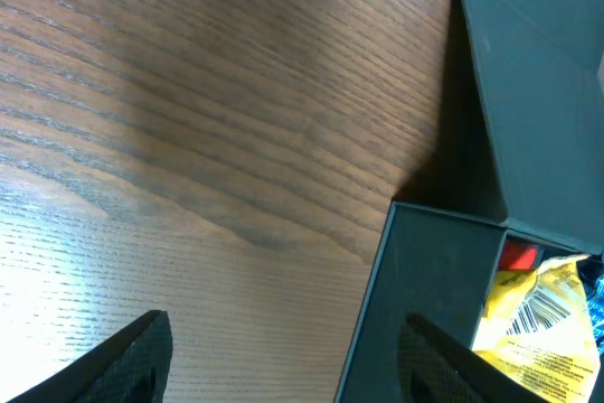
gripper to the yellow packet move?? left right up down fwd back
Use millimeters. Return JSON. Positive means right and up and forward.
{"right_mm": 150, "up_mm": -95, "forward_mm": 82}
